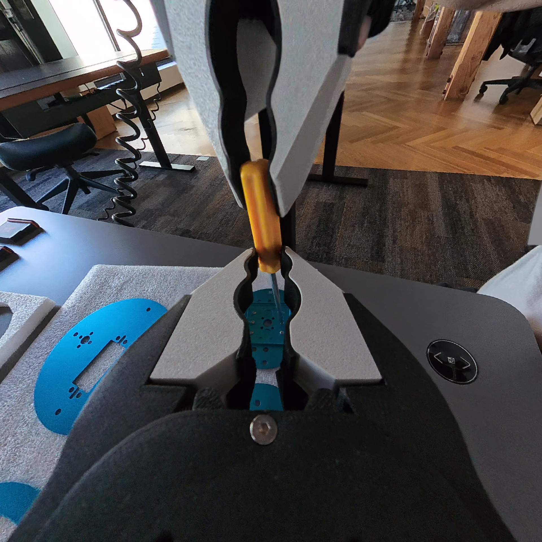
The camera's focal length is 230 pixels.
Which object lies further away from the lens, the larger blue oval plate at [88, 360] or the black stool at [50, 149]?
black stool
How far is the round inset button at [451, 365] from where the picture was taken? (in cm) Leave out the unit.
18.0
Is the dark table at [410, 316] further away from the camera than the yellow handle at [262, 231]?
Yes
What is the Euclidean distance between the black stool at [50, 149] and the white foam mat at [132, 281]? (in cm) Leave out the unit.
173.5
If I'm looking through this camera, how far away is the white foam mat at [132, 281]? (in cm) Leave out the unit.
26.6
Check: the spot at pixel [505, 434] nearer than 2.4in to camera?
No
